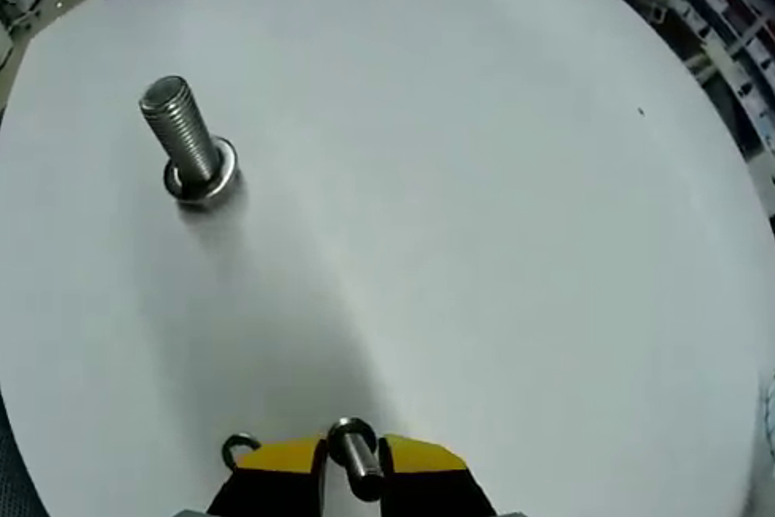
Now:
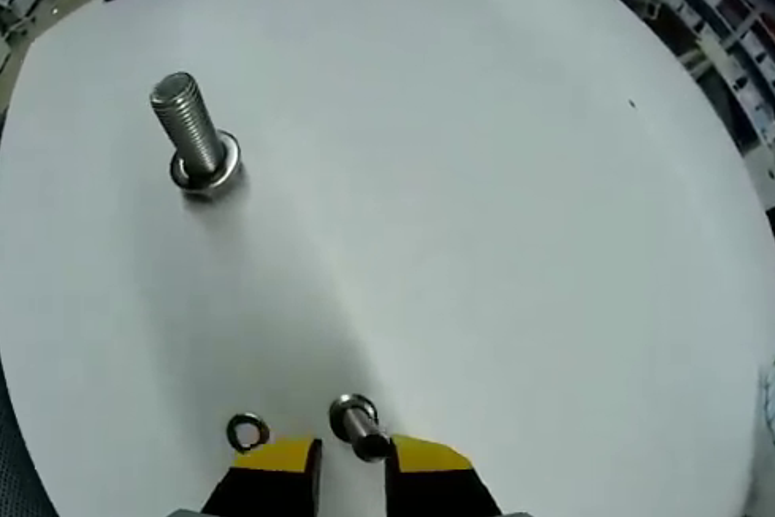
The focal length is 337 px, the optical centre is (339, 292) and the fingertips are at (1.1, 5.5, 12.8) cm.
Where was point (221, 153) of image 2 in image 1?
[216, 160]
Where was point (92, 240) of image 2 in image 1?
[87, 247]
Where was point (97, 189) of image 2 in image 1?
[92, 194]
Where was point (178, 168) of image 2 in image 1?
[172, 177]
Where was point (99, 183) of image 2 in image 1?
[94, 188]
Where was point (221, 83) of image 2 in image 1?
[219, 84]
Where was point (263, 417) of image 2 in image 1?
[258, 435]
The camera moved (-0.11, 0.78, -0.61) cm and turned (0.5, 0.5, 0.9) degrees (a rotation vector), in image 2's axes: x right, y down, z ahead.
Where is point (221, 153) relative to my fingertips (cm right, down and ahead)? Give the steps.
Same point in image 1: (216, 160)
Lens distortion: too large to triangulate
Estimated depth ≈ 14.0 cm
Right of the camera ≈ -5.5 cm
Down from the camera ≈ -6.5 cm
From the fingertips = (right, down, depth) - fingertips = (-5.5, -6.5, 14.0) - (1.1, 5.5, 12.8) = (-6.6, -12.0, 1.2) cm
Would closing now pinch that exact spot? no
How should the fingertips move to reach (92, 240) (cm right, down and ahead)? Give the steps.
Same point in image 1: (87, 247)
Lens distortion: too large to triangulate
Estimated depth ≈ 14.5 cm
Right of the camera ≈ -13.4 cm
Down from the camera ≈ -2.8 cm
From the fingertips = (right, down, depth) - fingertips = (-13.4, -2.8, 14.5) - (1.1, 5.5, 12.8) = (-14.5, -8.3, 1.7) cm
Would closing now pinch that exact spot? no
